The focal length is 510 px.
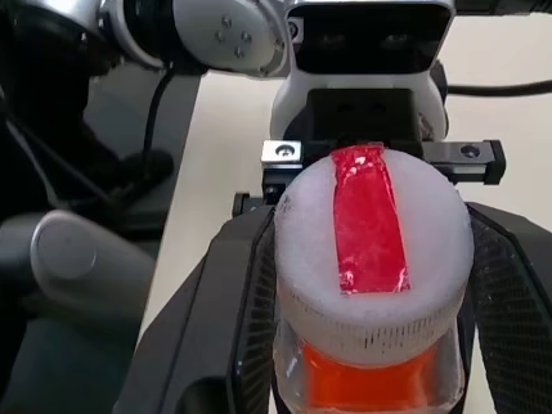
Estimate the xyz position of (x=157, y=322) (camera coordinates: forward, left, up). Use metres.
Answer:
(0.070, 0.016, -0.015)

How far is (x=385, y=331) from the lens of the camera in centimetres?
8.6

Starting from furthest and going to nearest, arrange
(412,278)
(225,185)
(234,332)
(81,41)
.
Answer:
(225,185)
(81,41)
(412,278)
(234,332)

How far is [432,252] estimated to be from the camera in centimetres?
8.9

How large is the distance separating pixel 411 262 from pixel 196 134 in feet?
1.131

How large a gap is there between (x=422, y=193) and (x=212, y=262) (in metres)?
0.043

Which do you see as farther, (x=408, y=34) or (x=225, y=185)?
(x=225, y=185)

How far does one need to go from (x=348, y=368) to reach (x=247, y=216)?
0.117 feet

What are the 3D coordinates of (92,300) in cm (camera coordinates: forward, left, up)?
(49.0, 16.9, -8.6)

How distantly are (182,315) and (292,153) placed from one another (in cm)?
8.4

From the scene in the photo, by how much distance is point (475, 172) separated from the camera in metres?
0.146

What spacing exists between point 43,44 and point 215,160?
0.147 meters

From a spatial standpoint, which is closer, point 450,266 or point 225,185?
point 450,266

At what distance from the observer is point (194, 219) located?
1.204 ft

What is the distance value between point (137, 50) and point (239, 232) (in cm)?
23.6

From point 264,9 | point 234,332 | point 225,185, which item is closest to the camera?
point 234,332

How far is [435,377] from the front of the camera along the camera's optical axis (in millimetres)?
103

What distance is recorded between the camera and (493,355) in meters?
0.085

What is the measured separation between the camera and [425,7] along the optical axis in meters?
0.112

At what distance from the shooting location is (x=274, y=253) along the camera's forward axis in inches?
3.81

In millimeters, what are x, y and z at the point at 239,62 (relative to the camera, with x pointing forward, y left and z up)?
(258, 18, 74)

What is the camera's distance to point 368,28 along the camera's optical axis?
0.123 metres

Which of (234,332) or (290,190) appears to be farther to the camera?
(290,190)
